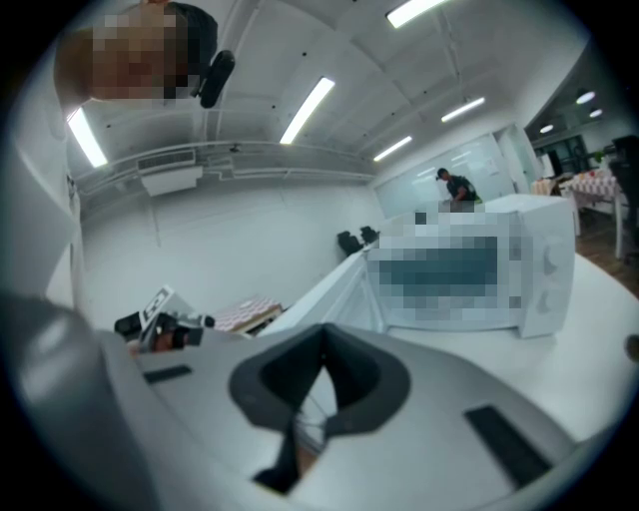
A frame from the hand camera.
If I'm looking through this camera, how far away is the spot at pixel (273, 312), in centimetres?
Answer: 108.4 cm
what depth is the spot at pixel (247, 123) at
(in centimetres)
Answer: 218.0 cm
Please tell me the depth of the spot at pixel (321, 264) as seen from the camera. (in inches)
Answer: 141.1 in
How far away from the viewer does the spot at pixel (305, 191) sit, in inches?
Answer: 149.5 in
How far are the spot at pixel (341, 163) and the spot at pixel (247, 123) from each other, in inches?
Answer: 121.6 in
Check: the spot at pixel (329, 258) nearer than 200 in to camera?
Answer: Yes
